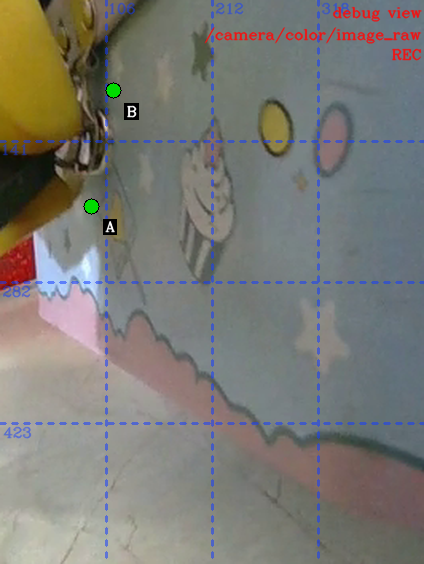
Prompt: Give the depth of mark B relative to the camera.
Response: ~11 cm.

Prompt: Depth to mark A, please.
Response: ~13 cm.

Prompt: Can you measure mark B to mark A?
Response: ~3 cm.

